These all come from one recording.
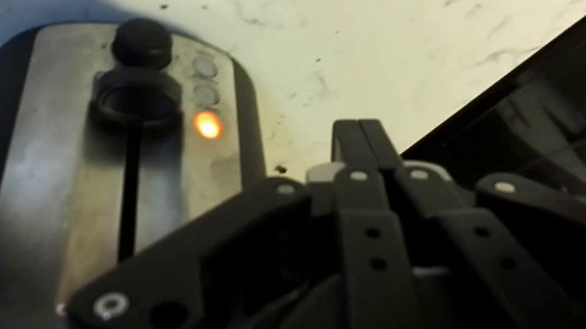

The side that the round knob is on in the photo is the left.
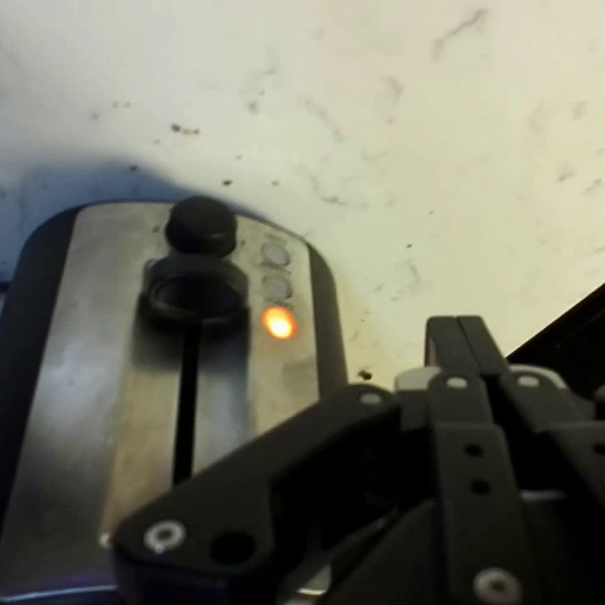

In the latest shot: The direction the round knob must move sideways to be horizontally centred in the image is right.
